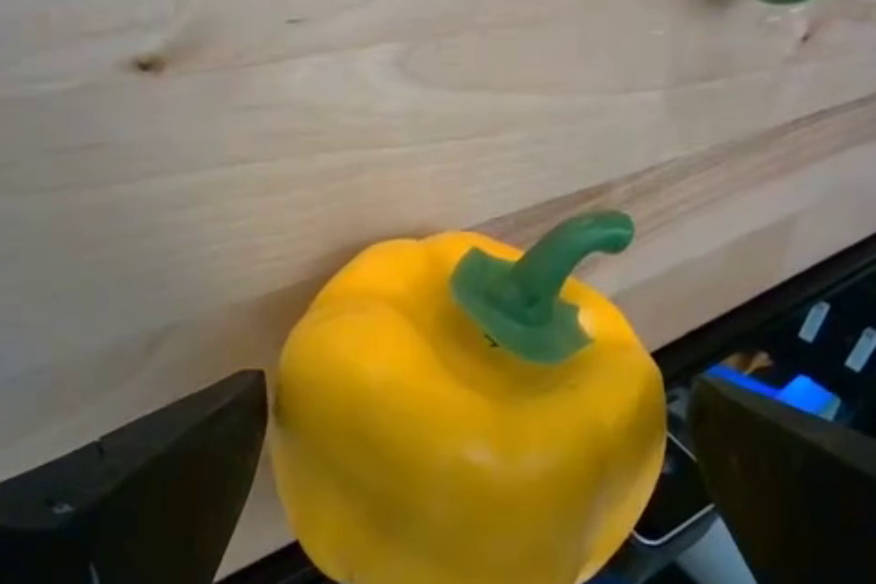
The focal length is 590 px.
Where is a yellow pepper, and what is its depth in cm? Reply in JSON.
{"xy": [468, 426], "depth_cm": 9.2}
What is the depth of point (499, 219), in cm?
15.5
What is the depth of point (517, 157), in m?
0.146
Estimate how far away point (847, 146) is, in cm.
23.4
